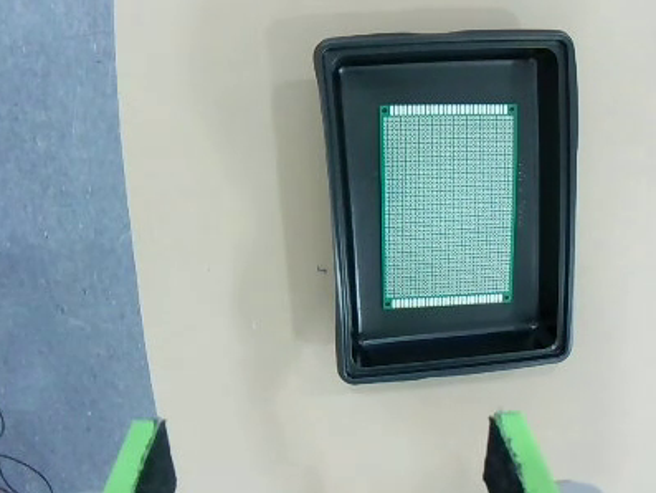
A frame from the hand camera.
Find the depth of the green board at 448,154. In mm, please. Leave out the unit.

330

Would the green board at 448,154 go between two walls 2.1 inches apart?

No.

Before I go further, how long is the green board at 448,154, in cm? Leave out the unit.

12

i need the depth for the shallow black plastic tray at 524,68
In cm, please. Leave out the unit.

32

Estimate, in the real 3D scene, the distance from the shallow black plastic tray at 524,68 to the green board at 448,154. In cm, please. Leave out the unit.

7

